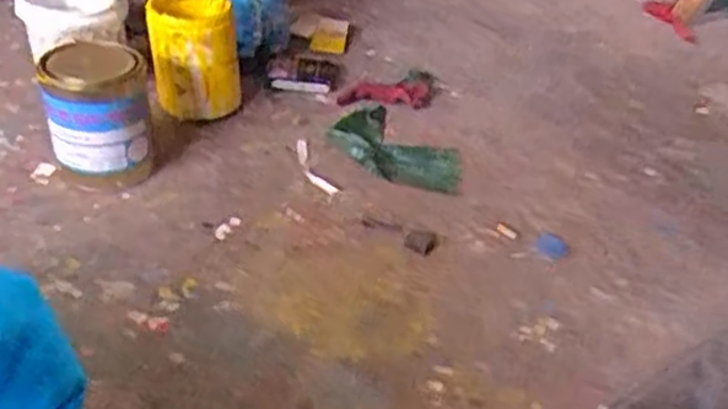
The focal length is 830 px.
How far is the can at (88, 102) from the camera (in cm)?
90.6
